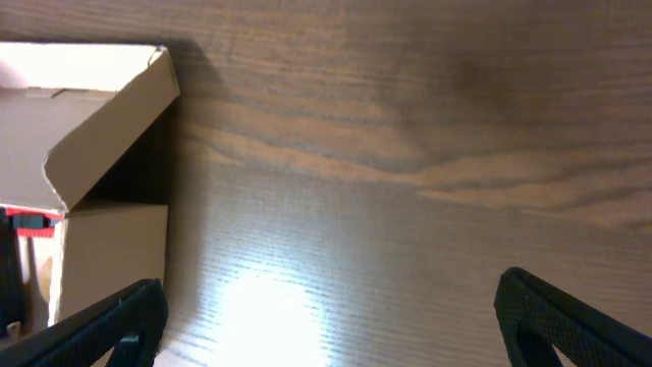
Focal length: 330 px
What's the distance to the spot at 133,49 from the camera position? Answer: 25.9 cm
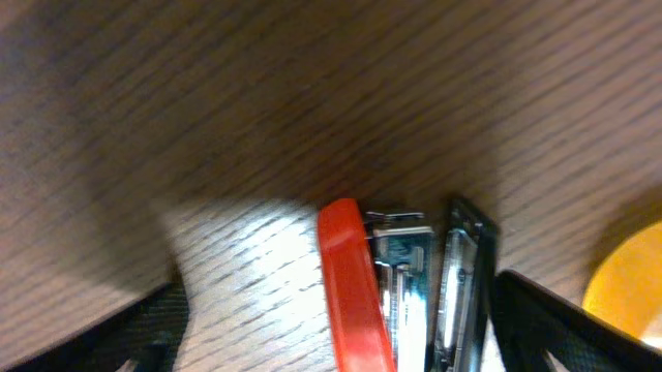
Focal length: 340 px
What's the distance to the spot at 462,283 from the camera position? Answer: 8.7 cm
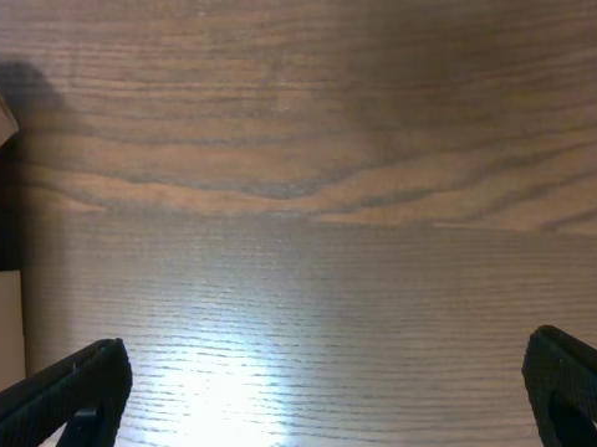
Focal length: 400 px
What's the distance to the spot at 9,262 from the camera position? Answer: 28.5 cm
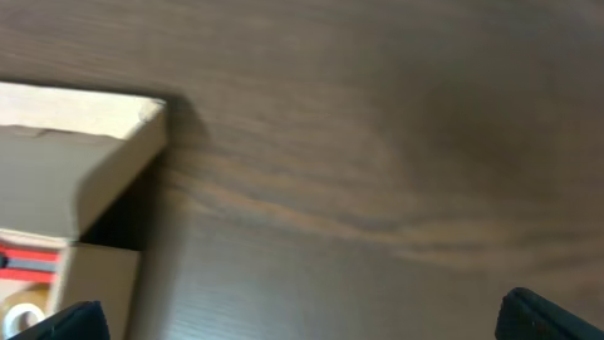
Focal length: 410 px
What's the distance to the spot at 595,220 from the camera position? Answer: 32.2 cm
